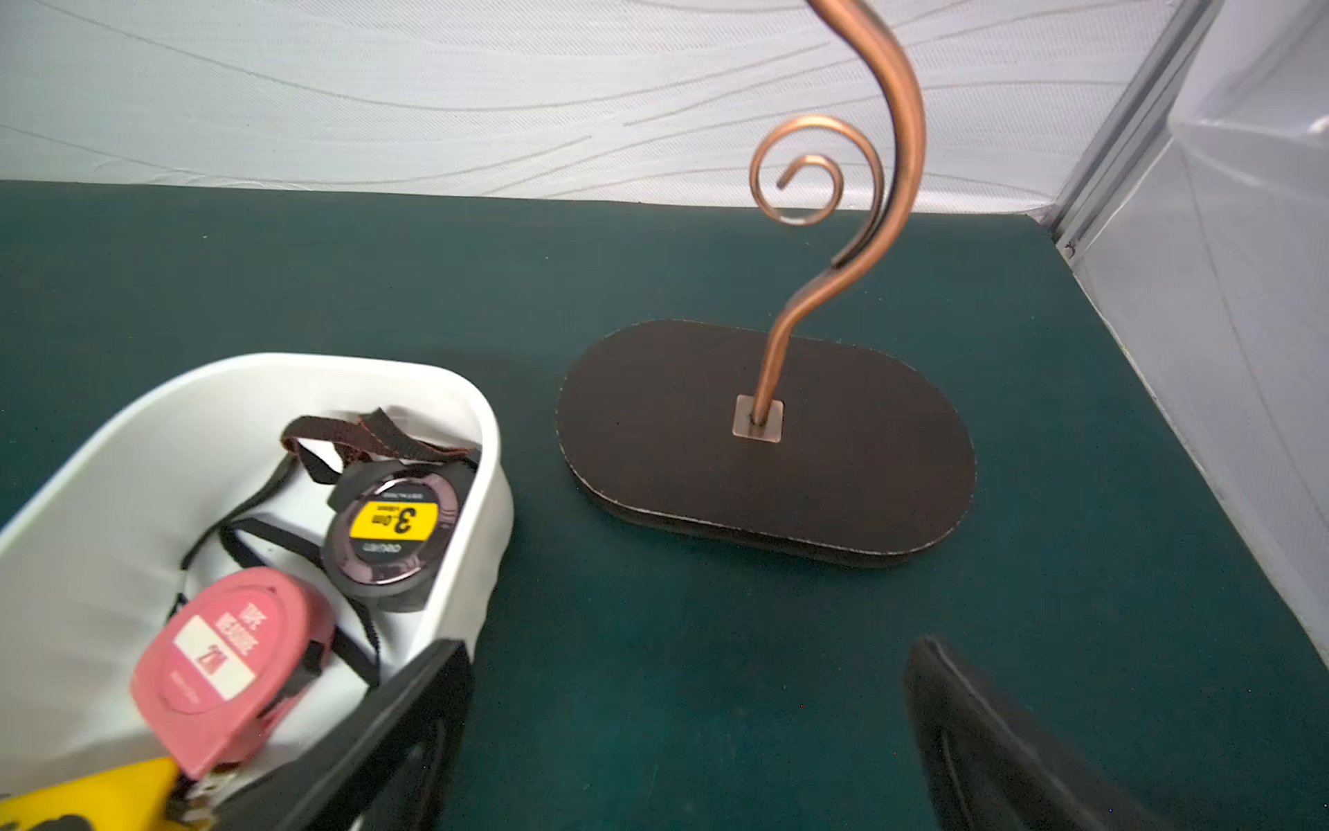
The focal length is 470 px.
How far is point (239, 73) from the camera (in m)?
0.360
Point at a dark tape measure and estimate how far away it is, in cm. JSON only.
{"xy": [394, 500], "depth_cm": 21.3}
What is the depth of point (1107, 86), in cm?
32.9
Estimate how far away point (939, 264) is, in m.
0.377
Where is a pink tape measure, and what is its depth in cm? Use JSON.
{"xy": [228, 667], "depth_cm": 18.1}
